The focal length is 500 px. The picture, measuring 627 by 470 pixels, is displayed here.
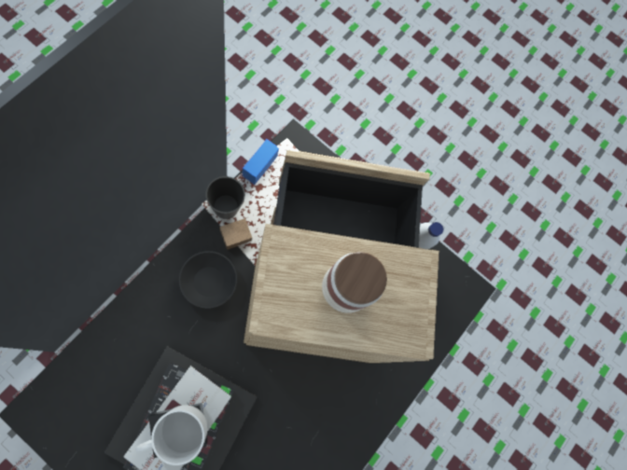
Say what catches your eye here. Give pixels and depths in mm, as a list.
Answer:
- jar (355,282): 727 mm
- cup (225,196): 1194 mm
- mug (177,435): 909 mm
- block (260,161): 1180 mm

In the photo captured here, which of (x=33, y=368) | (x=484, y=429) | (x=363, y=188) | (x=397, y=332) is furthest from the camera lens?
(x=484, y=429)

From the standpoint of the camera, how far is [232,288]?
1116 millimetres

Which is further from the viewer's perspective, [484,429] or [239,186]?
[484,429]

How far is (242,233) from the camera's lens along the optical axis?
45.21 inches

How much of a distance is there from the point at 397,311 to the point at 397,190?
25.0 cm

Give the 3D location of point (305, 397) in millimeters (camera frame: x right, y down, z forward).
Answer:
(-18, 360, 1110)

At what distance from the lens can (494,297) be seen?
2.19m

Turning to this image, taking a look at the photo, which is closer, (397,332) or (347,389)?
(397,332)

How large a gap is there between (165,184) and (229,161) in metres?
0.61

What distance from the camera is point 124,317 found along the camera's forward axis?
109.1 centimetres

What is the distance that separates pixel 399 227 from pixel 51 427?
0.83 metres

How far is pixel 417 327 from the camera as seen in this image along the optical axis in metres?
0.83

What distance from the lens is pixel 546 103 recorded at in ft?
8.19

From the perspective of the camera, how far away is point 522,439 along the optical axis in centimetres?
205.7

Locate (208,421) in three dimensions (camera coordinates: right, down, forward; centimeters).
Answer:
(-21.1, 37.5, 99.4)

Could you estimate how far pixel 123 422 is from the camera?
101.8 cm

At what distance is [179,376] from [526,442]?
161.8 centimetres
